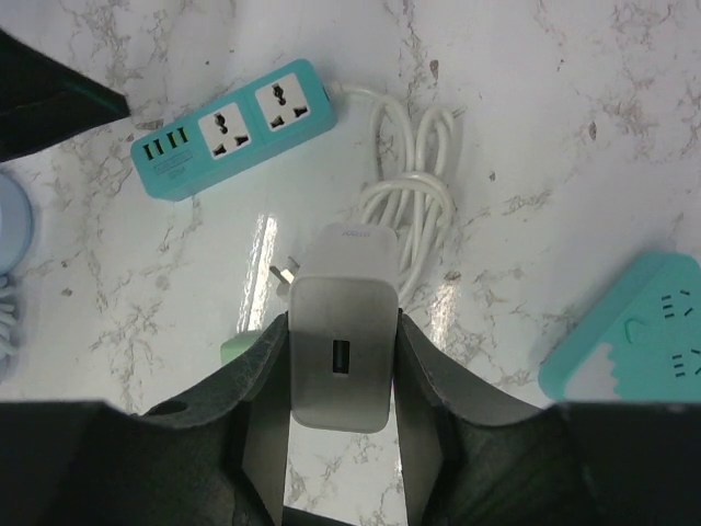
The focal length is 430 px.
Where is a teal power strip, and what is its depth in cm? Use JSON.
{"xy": [278, 112], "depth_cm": 31.9}
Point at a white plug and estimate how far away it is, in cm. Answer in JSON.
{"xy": [344, 296], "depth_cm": 12.0}
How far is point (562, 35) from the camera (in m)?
0.318
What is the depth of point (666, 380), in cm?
29.1
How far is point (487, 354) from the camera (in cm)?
34.2
